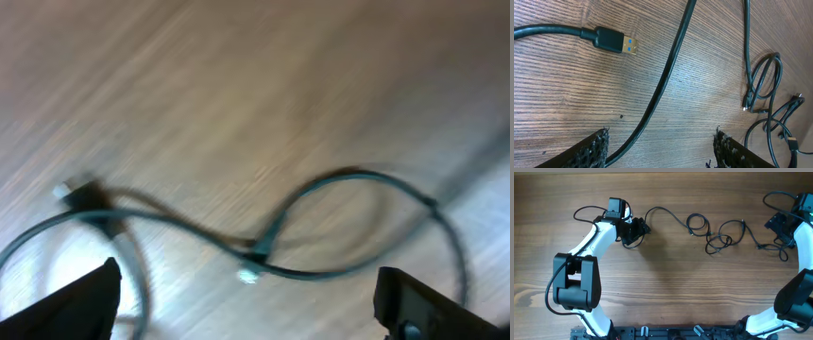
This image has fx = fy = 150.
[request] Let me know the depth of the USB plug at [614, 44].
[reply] 4.2 inches
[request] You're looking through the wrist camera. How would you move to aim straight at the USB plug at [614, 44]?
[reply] 1.3 inches left, then 2.0 inches up
